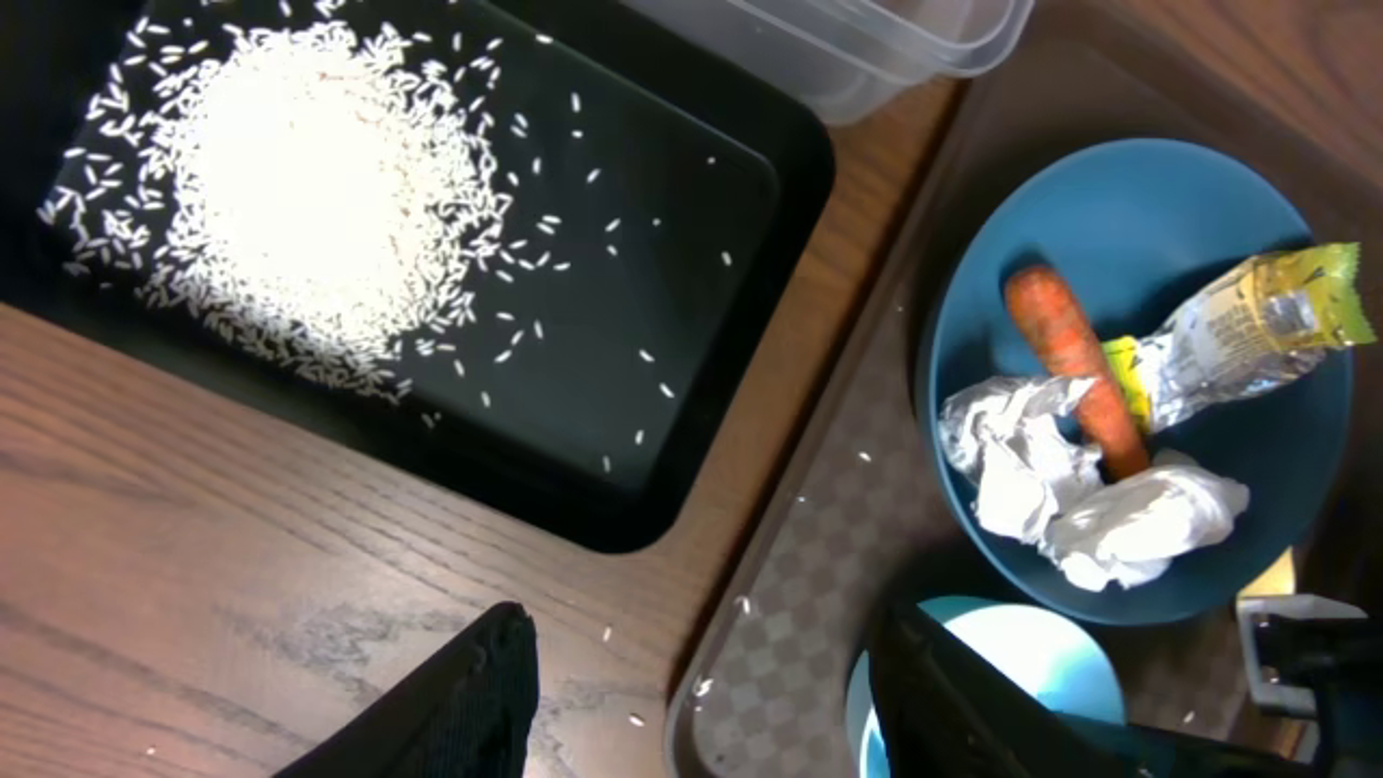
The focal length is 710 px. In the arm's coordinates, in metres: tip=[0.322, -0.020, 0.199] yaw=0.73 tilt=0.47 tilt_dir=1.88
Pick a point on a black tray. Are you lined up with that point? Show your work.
Black tray: at (707, 152)
Spot straight below the gripper: (594, 455)
Gap right in the picture ≈ 0.047 m
Gap up in the picture ≈ 0.129 m
Picture right, in the arm's axes = (cos(yaw), sin(yaw)) = (cos(0.73), sin(0.73)) = (0.745, 0.667)
Picture up, in the arm's axes = (-sin(yaw), cos(yaw)) = (-0.667, 0.745)
Move = gap right * picture right + gap up * picture up = 0.047 * (0.745, 0.667) + 0.129 * (-0.667, 0.745) = (-0.051, 0.127) m
New position = tip + move = (0.322, -0.020) + (-0.051, 0.127) = (0.271, 0.107) m
Length of the move = sqrt((-0.051)^2 + 0.127^2) = 0.137 m
Lined up (within 0.02 m)? 0.137 >= 0.02, so no
